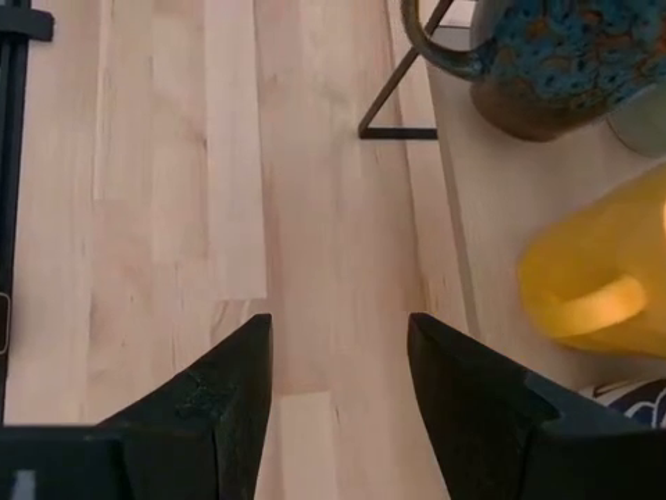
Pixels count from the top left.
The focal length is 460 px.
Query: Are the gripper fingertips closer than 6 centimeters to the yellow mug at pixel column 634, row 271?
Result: Nope.
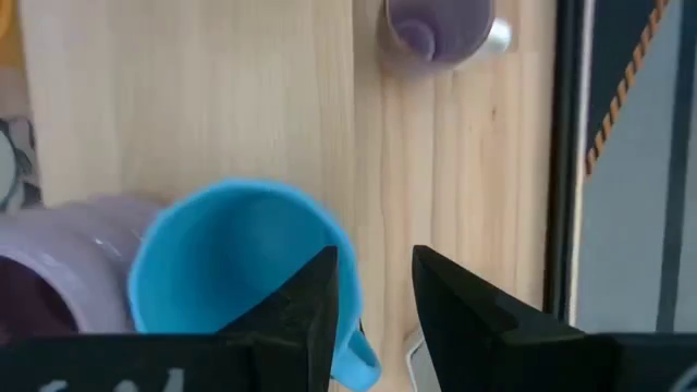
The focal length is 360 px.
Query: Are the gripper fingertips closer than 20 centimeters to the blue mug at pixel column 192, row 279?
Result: Yep.
